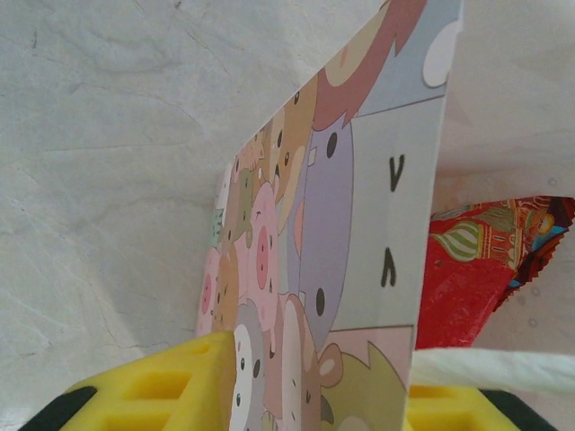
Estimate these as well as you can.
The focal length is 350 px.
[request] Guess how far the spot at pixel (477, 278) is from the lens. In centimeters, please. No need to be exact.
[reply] 14 centimeters
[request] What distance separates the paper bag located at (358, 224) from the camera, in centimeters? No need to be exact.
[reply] 7 centimeters
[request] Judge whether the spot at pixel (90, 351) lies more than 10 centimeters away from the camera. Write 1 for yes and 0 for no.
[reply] 1
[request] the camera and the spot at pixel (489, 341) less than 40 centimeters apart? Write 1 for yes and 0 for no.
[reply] 1
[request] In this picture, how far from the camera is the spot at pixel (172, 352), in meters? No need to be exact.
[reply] 0.08 meters
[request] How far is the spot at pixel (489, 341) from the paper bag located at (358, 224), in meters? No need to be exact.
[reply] 0.16 meters
